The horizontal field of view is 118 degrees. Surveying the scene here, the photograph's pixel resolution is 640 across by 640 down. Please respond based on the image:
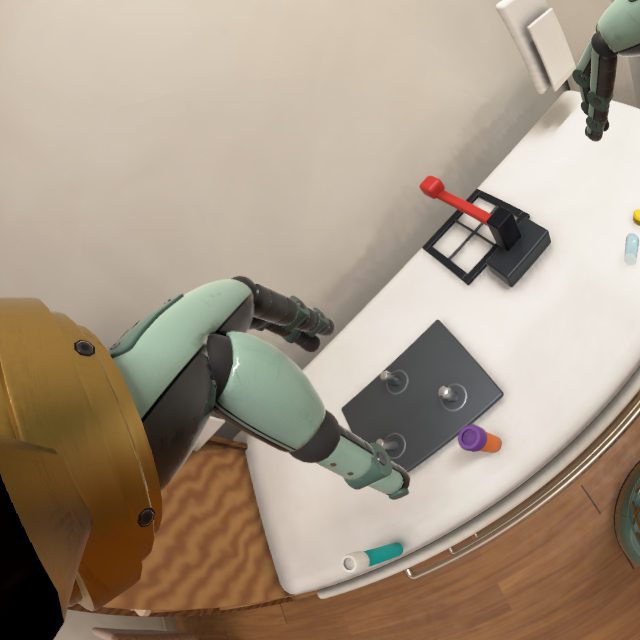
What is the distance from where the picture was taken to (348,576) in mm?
378

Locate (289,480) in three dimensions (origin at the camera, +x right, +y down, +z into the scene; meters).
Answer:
(-0.057, 0.302, 0.527)

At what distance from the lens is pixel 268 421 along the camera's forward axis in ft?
0.257

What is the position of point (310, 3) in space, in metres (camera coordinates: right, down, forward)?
(-0.015, -0.500, 0.305)

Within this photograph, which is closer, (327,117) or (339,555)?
(339,555)

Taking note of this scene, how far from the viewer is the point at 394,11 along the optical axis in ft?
1.103

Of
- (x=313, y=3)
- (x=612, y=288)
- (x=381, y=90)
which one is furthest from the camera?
(x=381, y=90)

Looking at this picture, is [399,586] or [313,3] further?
[399,586]

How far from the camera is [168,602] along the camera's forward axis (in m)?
0.276

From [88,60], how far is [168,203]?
0.968 ft

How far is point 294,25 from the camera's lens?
327 mm

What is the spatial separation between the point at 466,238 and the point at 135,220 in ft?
1.840

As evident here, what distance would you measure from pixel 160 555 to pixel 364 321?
21.24 inches

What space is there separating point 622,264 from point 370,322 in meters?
0.431

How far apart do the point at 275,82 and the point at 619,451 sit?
4.531 ft

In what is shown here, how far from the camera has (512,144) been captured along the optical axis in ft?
1.866

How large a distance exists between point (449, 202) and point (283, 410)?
480mm

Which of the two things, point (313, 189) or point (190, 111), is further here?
point (313, 189)

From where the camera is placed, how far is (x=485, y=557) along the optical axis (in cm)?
79.1

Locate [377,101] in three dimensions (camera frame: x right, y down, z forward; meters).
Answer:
(0.102, -0.386, 0.446)

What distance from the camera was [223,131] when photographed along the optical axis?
41.0 centimetres

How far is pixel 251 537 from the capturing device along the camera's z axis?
1.567 feet

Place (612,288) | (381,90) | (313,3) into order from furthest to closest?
1. (381,90)
2. (313,3)
3. (612,288)
